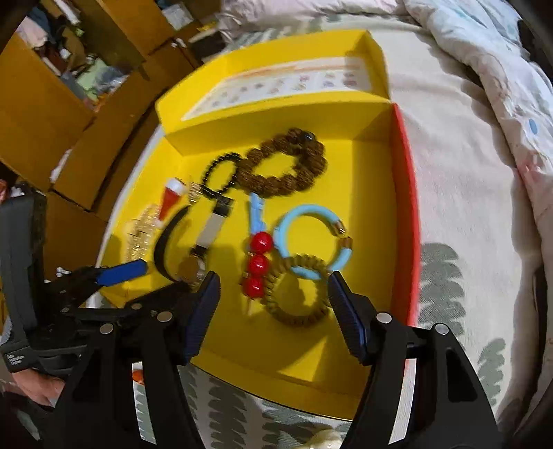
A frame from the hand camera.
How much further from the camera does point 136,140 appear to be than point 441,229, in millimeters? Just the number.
720
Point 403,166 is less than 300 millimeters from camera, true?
Yes.
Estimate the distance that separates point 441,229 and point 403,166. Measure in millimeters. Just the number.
69
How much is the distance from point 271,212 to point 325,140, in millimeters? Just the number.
109
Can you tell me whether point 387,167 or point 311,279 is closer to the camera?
point 311,279
